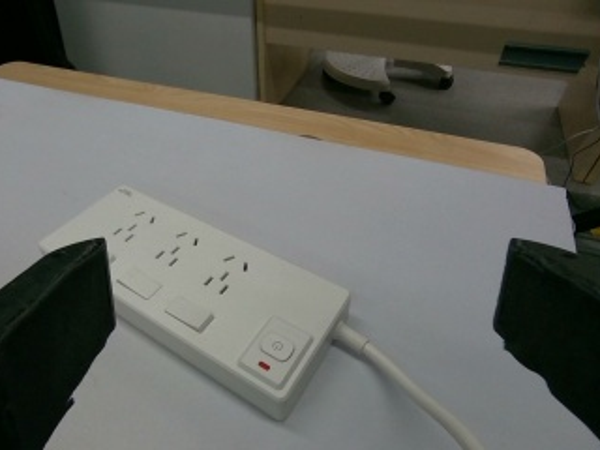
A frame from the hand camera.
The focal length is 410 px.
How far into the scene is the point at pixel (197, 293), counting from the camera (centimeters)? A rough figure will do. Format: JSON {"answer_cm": 25}
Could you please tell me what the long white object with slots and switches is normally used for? It is normally used to plug in several electrical devices from one power source.
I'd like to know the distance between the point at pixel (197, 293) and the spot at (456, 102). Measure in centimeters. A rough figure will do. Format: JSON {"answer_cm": 180}
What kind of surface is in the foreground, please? A flat, pale whitish tabletop
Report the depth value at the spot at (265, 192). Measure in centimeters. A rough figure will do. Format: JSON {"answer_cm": 37}
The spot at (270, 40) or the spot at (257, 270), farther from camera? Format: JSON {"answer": "spot at (270, 40)"}
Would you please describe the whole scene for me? A white power strip with a cable lies on a pale surface, with dark gripper fingers visible at the left and right edges. Behind it are a wooden edge, a wood-toned piece of furniture and part of a wheeled chair base on a grey floor.
